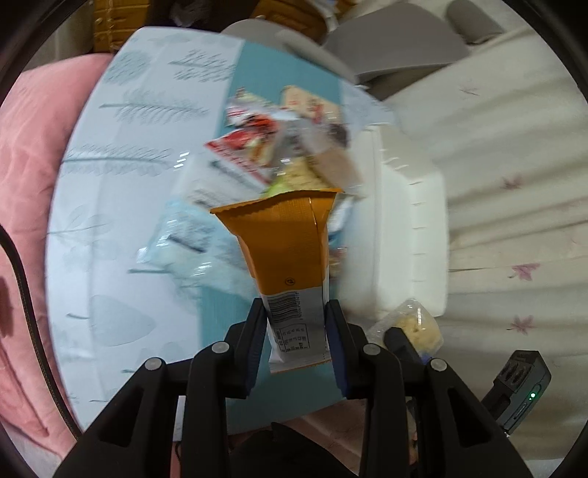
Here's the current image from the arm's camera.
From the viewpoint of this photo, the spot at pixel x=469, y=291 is 35 cm away.
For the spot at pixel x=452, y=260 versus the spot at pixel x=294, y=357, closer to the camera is the spot at pixel x=294, y=357.
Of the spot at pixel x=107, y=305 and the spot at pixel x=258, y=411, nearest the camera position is the spot at pixel x=107, y=305.
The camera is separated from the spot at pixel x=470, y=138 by 36 cm.
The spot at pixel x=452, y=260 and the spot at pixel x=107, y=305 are 59 cm apart.
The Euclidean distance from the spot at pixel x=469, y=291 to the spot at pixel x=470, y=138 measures 35 cm.
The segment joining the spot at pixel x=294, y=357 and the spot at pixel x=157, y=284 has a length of 19 cm.
